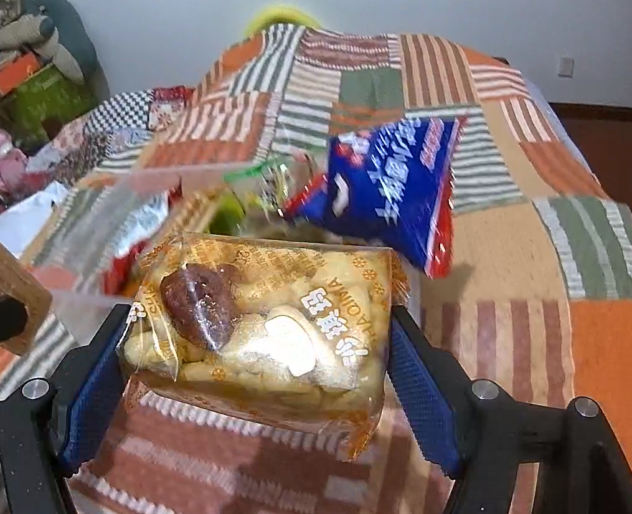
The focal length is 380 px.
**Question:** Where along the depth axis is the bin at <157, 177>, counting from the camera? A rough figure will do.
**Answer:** 32 centimetres

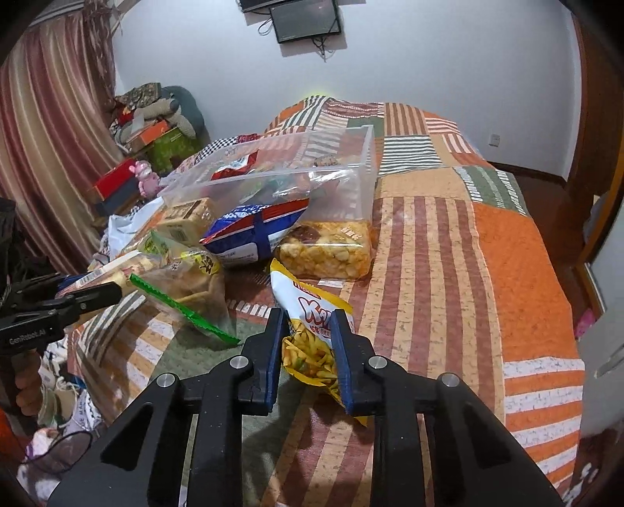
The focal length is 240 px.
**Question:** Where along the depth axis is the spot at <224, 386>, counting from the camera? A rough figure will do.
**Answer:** 6 centimetres

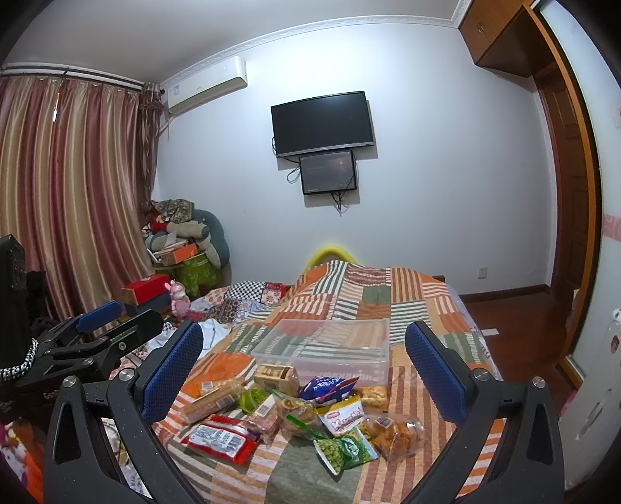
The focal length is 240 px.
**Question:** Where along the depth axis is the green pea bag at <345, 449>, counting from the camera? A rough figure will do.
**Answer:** 22 centimetres

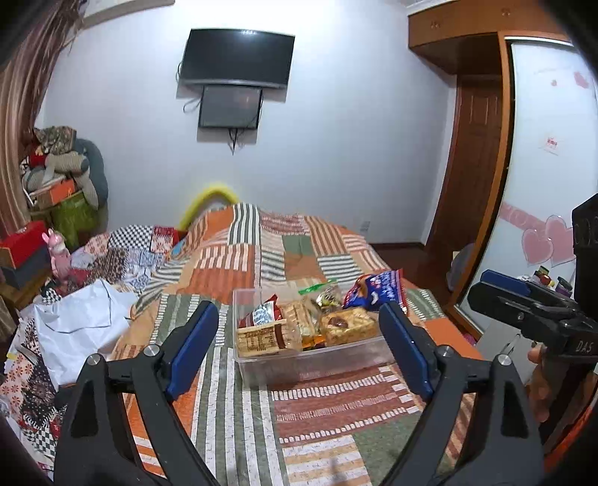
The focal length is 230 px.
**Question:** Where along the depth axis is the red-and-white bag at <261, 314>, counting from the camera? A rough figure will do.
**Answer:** 35 centimetres

